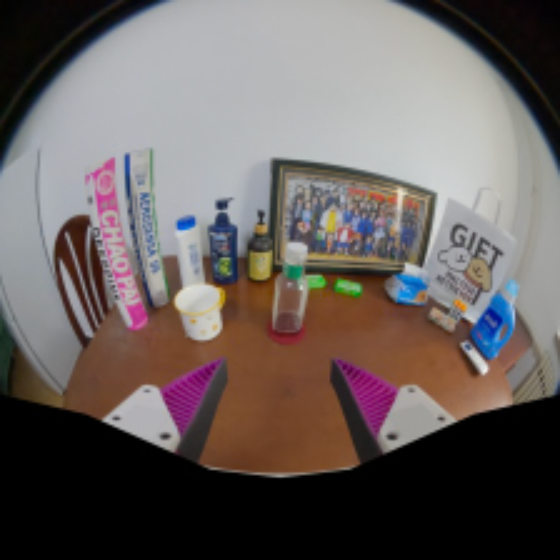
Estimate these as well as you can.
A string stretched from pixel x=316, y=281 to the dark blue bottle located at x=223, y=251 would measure 0.275 metres.
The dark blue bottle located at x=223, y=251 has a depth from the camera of 0.549 metres.
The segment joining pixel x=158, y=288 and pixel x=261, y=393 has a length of 0.345 metres.
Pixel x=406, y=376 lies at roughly 0.378 metres from the camera.
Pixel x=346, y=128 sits 0.549 metres from the camera.
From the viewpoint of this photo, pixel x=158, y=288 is 0.476 metres away.
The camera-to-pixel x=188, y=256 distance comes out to 0.509 metres.
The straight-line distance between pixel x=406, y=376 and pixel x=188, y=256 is 0.581 metres.
